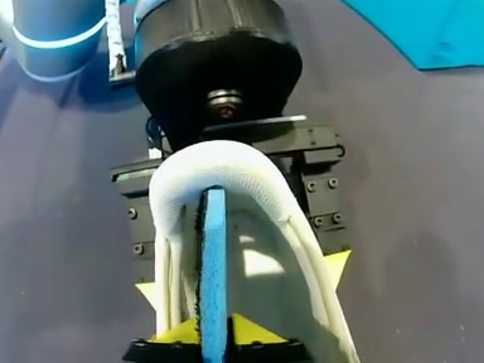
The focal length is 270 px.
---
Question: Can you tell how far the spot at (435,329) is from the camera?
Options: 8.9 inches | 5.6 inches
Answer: 5.6 inches

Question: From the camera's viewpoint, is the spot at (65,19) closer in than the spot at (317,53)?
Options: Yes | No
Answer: Yes

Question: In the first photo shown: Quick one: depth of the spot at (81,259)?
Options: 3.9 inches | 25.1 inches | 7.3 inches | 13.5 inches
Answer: 7.3 inches

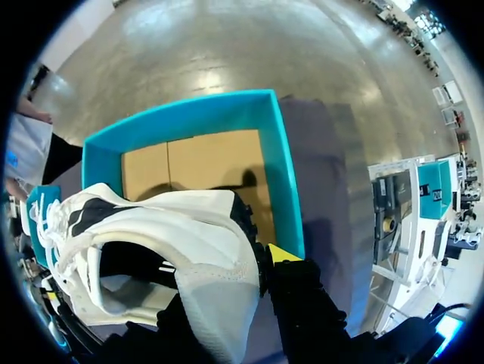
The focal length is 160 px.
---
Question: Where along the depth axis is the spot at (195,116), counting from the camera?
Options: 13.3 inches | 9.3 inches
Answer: 9.3 inches

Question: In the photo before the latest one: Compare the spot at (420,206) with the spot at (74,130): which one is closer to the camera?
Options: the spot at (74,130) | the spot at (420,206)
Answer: the spot at (420,206)

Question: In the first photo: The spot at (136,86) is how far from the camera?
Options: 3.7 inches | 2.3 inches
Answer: 3.7 inches

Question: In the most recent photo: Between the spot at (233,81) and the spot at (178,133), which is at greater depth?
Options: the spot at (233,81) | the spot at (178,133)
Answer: the spot at (233,81)

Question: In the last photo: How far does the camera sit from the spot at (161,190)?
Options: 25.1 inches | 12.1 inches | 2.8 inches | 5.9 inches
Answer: 12.1 inches

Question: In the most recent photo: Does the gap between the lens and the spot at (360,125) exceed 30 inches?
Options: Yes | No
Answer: Yes

